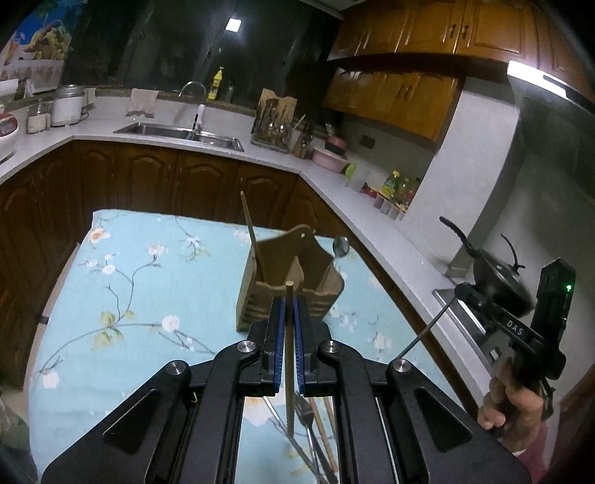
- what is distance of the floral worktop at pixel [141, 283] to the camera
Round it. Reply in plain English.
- In this image, the depth of the floral worktop at pixel [141, 283] is roughly 36 cm.
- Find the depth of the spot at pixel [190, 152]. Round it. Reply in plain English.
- The depth of the spot at pixel [190, 152] is 108 cm.
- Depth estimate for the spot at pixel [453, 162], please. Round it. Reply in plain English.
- From where the picture was taken, the spot at pixel [453, 162] is about 74 cm away.
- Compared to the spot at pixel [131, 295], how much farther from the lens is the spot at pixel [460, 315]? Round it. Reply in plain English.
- Along the optical axis, the spot at pixel [460, 315] is offset behind the spot at pixel [131, 295] by 19 cm.
